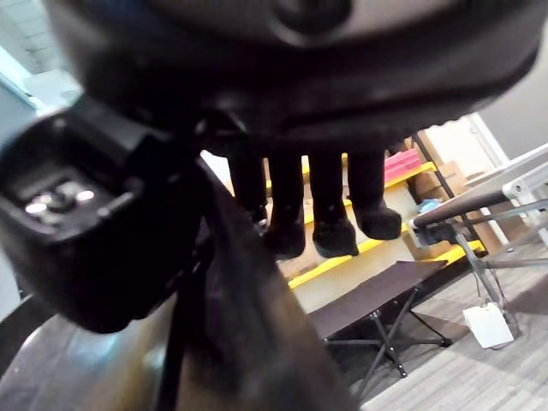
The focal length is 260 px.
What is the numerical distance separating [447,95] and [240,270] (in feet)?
0.200

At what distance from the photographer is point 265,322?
6.0 centimetres

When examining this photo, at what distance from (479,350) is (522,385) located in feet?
1.014

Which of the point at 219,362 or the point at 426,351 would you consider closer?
the point at 219,362

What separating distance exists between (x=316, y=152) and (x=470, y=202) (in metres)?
1.222

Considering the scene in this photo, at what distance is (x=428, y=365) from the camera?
128.8 centimetres

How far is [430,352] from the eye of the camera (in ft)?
4.512

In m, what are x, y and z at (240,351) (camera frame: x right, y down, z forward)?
(-0.010, 0.033, 0.062)

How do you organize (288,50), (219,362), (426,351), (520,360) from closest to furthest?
(288,50)
(219,362)
(520,360)
(426,351)

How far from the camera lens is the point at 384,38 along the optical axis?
0.043 m

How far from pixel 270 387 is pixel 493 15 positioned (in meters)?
0.082

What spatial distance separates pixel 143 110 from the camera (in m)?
0.054

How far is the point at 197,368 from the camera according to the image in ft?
0.219

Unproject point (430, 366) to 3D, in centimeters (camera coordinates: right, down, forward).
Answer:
(73.3, 76.1, 126.7)

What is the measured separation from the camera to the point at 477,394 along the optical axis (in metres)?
0.977

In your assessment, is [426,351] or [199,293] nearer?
[199,293]

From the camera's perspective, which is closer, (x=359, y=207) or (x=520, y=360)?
(x=359, y=207)

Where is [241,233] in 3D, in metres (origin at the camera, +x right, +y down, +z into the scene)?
(-0.011, 0.006, 0.072)

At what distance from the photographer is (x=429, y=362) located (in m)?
1.299

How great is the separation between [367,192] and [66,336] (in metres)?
0.171

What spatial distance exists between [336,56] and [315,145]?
2.4cm

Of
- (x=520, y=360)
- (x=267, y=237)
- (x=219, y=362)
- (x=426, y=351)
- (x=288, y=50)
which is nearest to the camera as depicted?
(x=288, y=50)

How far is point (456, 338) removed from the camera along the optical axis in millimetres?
1372
